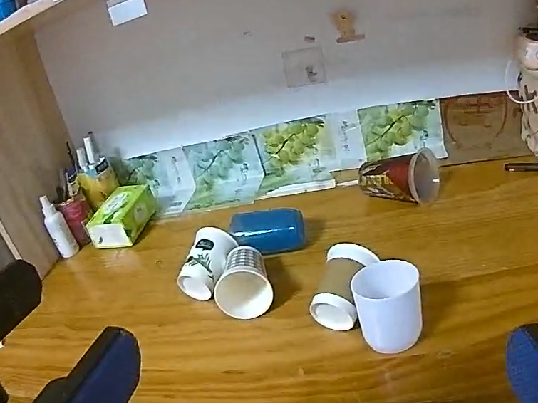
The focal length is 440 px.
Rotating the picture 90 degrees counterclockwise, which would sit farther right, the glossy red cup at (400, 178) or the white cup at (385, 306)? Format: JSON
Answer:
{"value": "the white cup"}
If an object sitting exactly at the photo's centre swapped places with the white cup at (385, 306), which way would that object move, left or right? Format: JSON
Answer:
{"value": "right"}
